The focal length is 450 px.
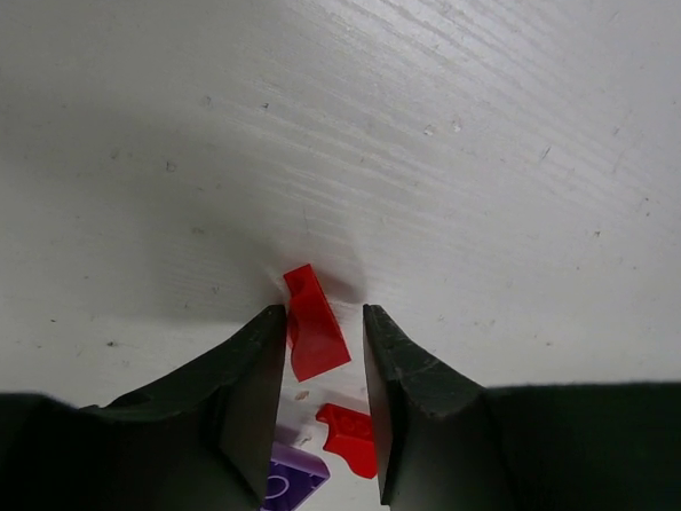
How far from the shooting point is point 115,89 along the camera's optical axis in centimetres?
10.6

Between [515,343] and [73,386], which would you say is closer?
[73,386]

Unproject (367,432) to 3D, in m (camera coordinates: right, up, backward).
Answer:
(0.011, -0.070, -0.176)

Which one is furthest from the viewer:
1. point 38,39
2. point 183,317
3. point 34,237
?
point 183,317

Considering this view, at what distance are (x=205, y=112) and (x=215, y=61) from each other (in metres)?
0.013

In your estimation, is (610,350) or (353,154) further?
(610,350)

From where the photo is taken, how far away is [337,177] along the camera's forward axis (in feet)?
0.426

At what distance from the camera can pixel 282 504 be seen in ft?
0.548

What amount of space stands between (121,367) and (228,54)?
0.337 ft

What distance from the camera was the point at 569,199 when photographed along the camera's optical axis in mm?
154

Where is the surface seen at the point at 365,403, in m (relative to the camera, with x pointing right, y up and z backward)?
(0.010, -0.061, -0.182)

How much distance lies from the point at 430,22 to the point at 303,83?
3.6 cm

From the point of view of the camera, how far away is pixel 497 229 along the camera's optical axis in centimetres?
15.3

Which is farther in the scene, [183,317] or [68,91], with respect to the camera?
[183,317]

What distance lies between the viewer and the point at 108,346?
140 millimetres

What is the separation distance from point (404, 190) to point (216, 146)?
0.185 feet

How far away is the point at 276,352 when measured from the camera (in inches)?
5.16

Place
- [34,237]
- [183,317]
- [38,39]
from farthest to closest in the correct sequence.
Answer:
[183,317], [34,237], [38,39]

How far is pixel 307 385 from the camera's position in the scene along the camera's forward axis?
0.169 m

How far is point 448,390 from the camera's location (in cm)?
7.6

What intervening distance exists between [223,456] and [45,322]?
90 millimetres

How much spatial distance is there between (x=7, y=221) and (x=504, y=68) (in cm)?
13.9

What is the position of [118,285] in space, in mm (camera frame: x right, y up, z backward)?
(-65, -9, -131)
